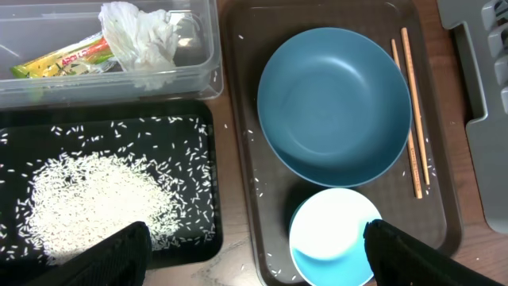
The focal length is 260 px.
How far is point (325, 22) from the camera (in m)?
0.379
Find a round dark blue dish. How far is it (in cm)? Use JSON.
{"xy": [334, 99], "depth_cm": 36.4}
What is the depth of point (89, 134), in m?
0.316
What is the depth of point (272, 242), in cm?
33.4
